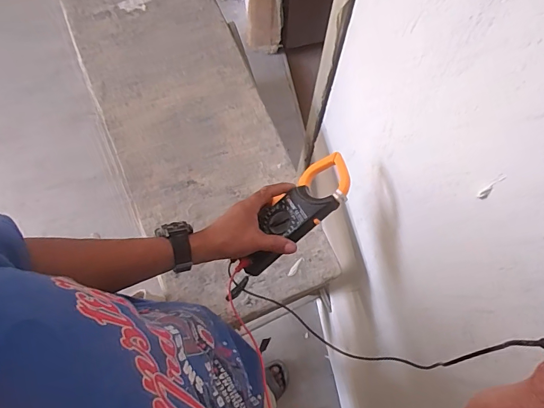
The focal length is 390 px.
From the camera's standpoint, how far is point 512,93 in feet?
1.059

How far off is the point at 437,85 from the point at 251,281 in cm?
50.5

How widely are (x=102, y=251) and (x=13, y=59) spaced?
71.91 inches

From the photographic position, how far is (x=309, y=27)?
1.874 metres

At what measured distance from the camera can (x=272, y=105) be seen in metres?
1.930

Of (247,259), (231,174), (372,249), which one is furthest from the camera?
(231,174)

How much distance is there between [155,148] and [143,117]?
0.081m

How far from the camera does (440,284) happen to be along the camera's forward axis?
1.654 ft

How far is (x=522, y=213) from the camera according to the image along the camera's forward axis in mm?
336

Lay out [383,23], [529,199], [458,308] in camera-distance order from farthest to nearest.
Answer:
[383,23] > [458,308] > [529,199]

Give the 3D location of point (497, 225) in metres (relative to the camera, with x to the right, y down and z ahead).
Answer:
(0.220, 0.022, 0.374)

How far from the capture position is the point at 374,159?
66.2cm

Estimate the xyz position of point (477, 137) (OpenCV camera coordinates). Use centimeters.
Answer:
(20.0, -6.4, 37.7)

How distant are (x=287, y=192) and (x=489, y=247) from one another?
1.016 ft

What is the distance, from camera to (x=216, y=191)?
2.807ft

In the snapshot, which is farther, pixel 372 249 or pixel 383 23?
pixel 372 249

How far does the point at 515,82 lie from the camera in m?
0.316

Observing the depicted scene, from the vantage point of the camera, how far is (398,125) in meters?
0.543

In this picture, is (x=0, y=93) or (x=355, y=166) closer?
(x=355, y=166)

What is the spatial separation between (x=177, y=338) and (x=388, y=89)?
1.382 feet

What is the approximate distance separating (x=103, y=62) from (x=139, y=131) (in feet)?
0.658

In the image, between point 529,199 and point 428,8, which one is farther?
point 428,8

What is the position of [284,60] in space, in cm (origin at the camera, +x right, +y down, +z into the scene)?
(6.3, -70.3, 197.4)
